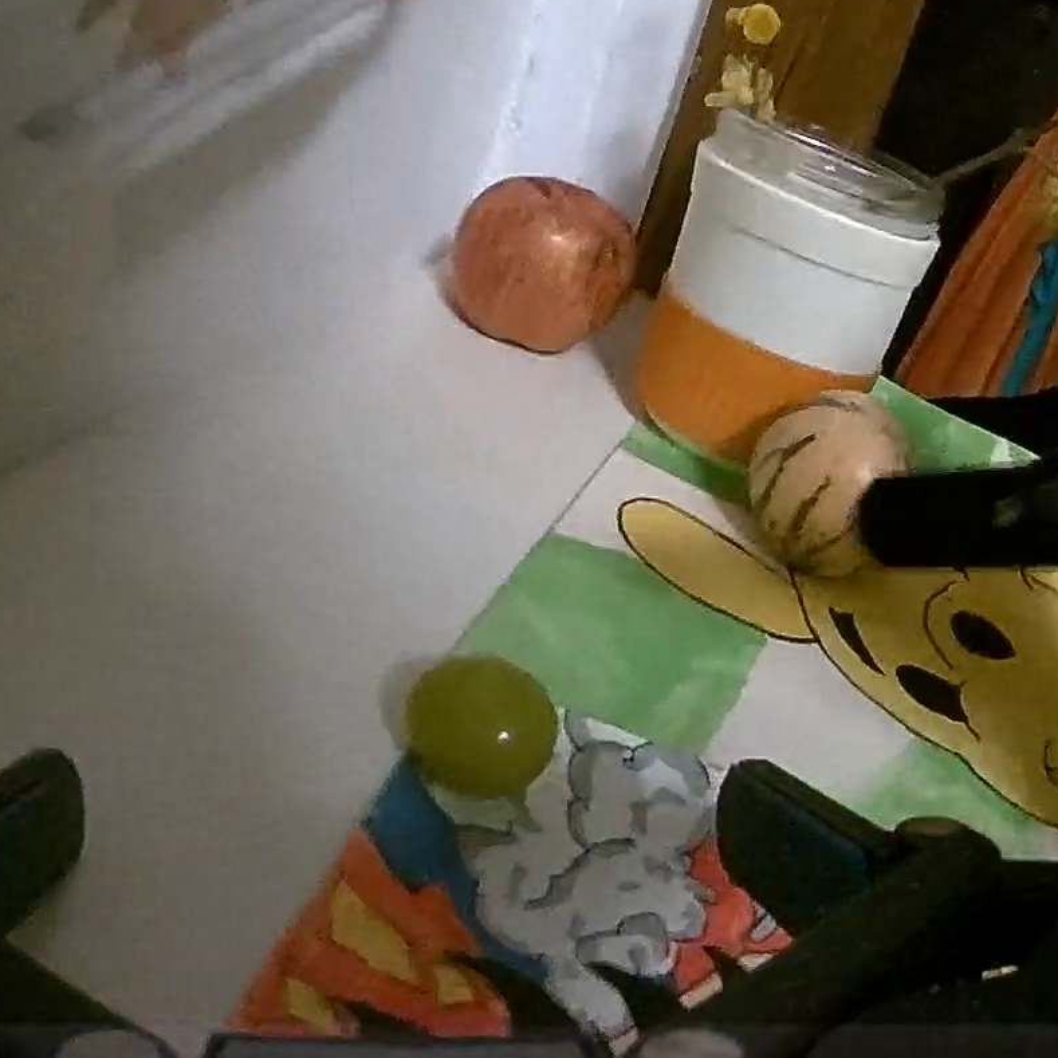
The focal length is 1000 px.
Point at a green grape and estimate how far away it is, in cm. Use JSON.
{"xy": [475, 714], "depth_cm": 17.0}
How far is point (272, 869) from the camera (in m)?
0.15
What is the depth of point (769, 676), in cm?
22.5
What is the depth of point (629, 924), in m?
0.16
